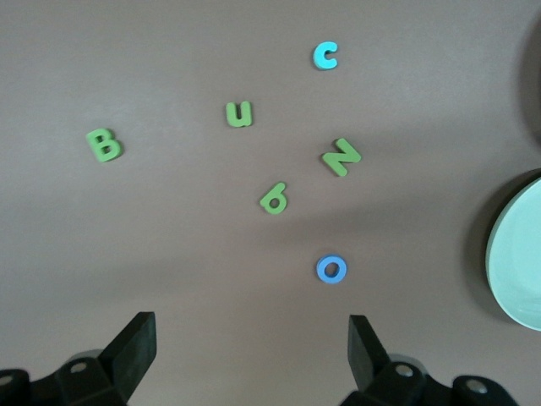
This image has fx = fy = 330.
Question: Judging from the image, how far is the spot at pixel 207,68 from the spot at pixel 307,309, in millimetres? No need to be exact. Leave out the unit.
Answer: 285

Question: please estimate depth for the spot at pixel 108,311
(in millimetres) No need to be exact. Leave out the unit.
Answer: 372

Question: Depth estimate for the spot at pixel 207,68, please. (in millimetres) No need to be exact. Leave out the unit.
Answer: 321

Question: What's the distance from my viewpoint to the spot at pixel 166,236, in millimetres? No need to be exact. Leave out the unit.
Answer: 356

Question: the camera and the spot at pixel 82,315 more than 100 mm apart? Answer yes or no.
Answer: yes

